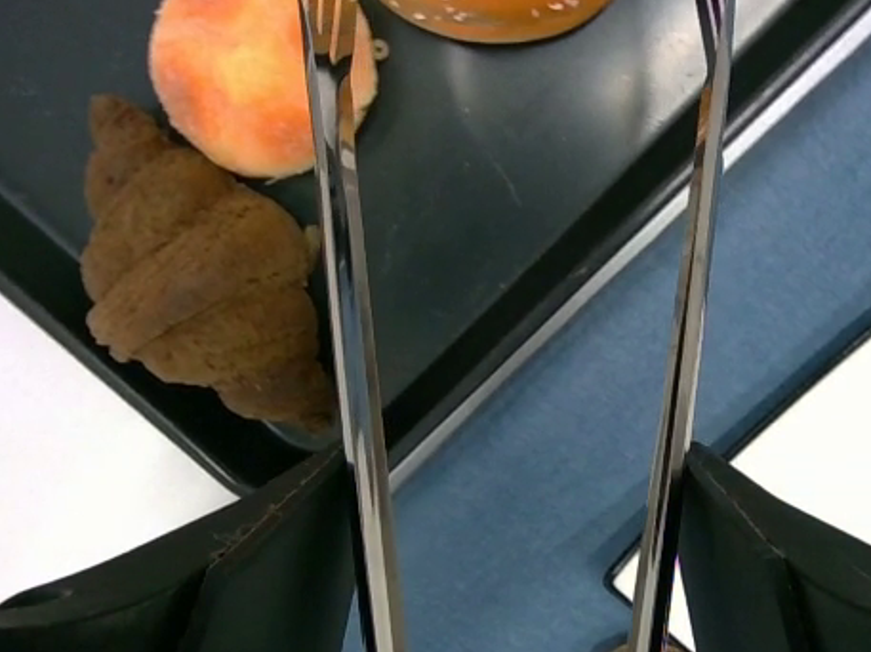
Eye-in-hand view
In normalised coordinates running from -1 at the left edge to +1 at the right edge, is the paler round bun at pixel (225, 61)'s horizontal coordinate negative or positive?
negative
Should a rope on the paler round bun be pulled rightwards to centre it in the frame?
yes
If this photo were printed mirror-reversed across a two-page spread, which page would the brown croissant be on, right or left?
right
Were the photo reflected across its horizontal midline, where would the brown croissant end up, right or left?
left
